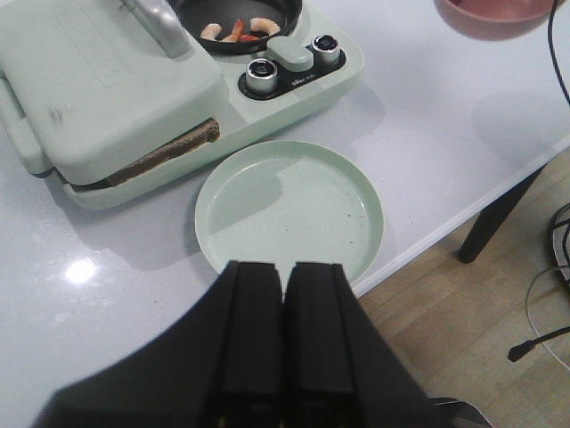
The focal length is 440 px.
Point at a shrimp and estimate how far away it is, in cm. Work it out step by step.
Pixel: (258, 24)
Edges: (250, 23), (280, 29)
Size in the image = √((280 − 250)² + (29 − 23)²) = 31 px
Real size ≈ 3.8 cm
Depth = focal length × real size / size in the image = 440 × 3.8 / 31 = 53.9 cm
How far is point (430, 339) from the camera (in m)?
1.161
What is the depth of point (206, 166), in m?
0.476
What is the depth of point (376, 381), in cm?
7.1
